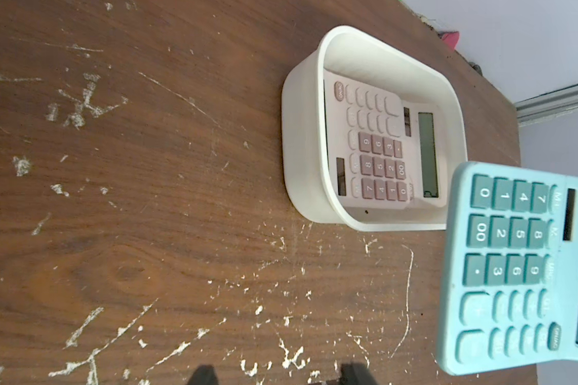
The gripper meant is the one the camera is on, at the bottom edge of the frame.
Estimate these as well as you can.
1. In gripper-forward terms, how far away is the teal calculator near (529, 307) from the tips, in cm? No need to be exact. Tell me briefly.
Approximately 10 cm.
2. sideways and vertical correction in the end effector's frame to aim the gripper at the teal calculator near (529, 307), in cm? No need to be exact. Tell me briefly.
Shift 16 cm right and 7 cm down.
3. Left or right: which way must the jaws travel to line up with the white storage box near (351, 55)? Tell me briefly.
From what I can see, right.
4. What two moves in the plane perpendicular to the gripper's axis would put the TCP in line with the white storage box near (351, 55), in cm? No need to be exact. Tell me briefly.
Move the gripper 7 cm right and 4 cm up.
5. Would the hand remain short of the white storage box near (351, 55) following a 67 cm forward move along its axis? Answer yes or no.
no
